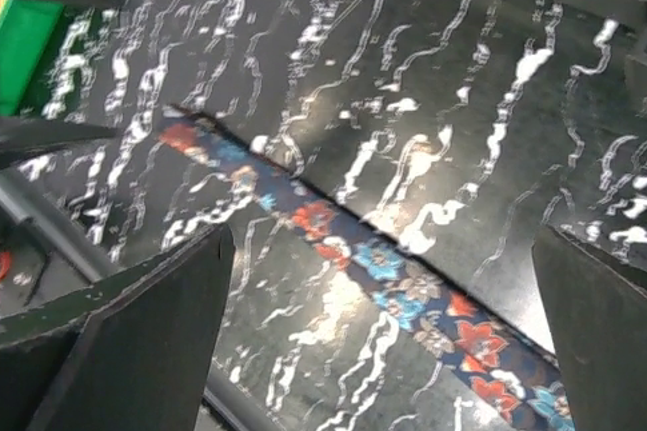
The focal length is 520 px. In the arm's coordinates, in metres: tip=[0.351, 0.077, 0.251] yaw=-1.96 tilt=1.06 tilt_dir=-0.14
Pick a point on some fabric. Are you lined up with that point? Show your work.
Fabric: at (494, 360)
Where the gripper would land if it went straight down: (525, 234)
Error right in the image ~ -0.024 m
Error up in the image ~ -0.086 m
Image right, in the arm's axes = (cos(yaw), sin(yaw)) = (cos(-1.96), sin(-1.96)) = (-0.379, -0.925)
Image up, in the arm's axes = (-sin(yaw), cos(yaw)) = (0.925, -0.379)
Move = error right * image right + error up * image up = -0.024 * (-0.379, -0.925) + (-0.086) * (0.925, -0.379) = (-0.070, 0.055) m
Goal = tip + move = (0.351, 0.077) + (-0.070, 0.055) = (0.281, 0.132) m
Length of the move = sqrt((-0.070)**2 + 0.055**2) = 0.089 m
Lined up (within 0.02 m)? 0.089 >= 0.02, so no
